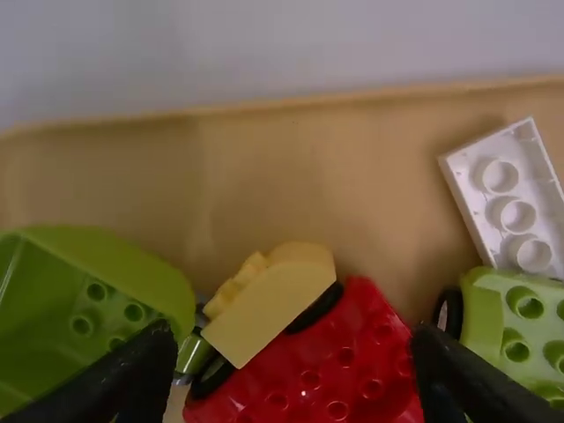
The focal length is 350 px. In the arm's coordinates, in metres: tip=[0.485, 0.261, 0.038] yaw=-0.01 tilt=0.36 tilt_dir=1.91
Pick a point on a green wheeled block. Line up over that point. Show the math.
Green wheeled block: at (520, 327)
Going straight down, the gripper lands at: (299, 308)
Error right in the picture: about 0.074 m
Error up in the picture: about -0.005 m
Picture right, in the arm's axes = (cos(yaw), sin(yaw)) = (cos(-0.01), sin(-0.01)) = (1.000, -0.010)
Picture up, in the arm's axes = (-sin(yaw), cos(yaw)) = (0.010, 1.000)
Move = error right * picture right + error up * picture up = 0.074 * (1.000, -0.010) + (-0.005) * (0.010, 1.000) = (0.074, -0.006) m
New position = tip + move = (0.485, 0.261) + (0.074, -0.006) = (0.559, 0.255) m
Length of the move = sqrt(0.074^2 + (-0.006)^2) = 0.074 m
Already lined up (within 0.02 m)? 0.074 >= 0.02, so no
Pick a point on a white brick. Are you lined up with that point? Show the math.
White brick: at (511, 198)
Going straight down, the gripper lands at: (299, 308)
Error right in the picture: about 0.074 m
Error up in the picture: about 0.037 m
Picture right, in the arm's axes = (cos(yaw), sin(yaw)) = (cos(-0.01), sin(-0.01)) = (1.000, -0.010)
Picture up, in the arm's axes = (-sin(yaw), cos(yaw)) = (0.010, 1.000)
Move = error right * picture right + error up * picture up = 0.074 * (1.000, -0.010) + 0.037 * (0.010, 1.000) = (0.074, 0.036) m
New position = tip + move = (0.485, 0.261) + (0.074, 0.036) = (0.559, 0.297) m
Length of the move = sqrt(0.074^2 + 0.036^2) = 0.082 m
Lined up (within 0.02 m)? 0.082 >= 0.02, so no
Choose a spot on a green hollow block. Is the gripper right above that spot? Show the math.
Green hollow block: at (107, 300)
Going straight down, the gripper lands at: (299, 308)
Error right in the picture: about -0.067 m
Error up in the picture: about 0.002 m
Picture right, in the arm's axes = (cos(yaw), sin(yaw)) = (cos(-0.01), sin(-0.01)) = (1.000, -0.010)
Picture up, in the arm's axes = (-sin(yaw), cos(yaw)) = (0.010, 1.000)
Move = error right * picture right + error up * picture up = -0.067 * (1.000, -0.010) + 0.002 * (0.010, 1.000) = (-0.067, 0.003) m
New position = tip + move = (0.485, 0.261) + (-0.067, 0.003) = (0.418, 0.264) m
Length of the move = sqrt((-0.067)^2 + 0.003^2) = 0.067 m
Lined up (within 0.02 m)? 0.067 >= 0.02, so no
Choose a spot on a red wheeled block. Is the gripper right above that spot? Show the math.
Red wheeled block: at (330, 374)
Going straight down, the gripper lands at: (299, 308)
Error right in the picture: about 0.010 m
Error up in the picture: about -0.026 m
Picture right, in the arm's axes = (cos(yaw), sin(yaw)) = (cos(-0.01), sin(-0.01)) = (1.000, -0.010)
Picture up, in the arm's axes = (-sin(yaw), cos(yaw)) = (0.010, 1.000)
Move = error right * picture right + error up * picture up = 0.010 * (1.000, -0.010) + (-0.026) * (0.010, 1.000) = (0.010, -0.026) m
New position = tip + move = (0.485, 0.261) + (0.010, -0.026) = (0.495, 0.235) m
Length of the move = sqrt(0.010^2 + (-0.026)^2) = 0.028 m
Lined up (within 0.02 m)? 0.028 >= 0.02, so no
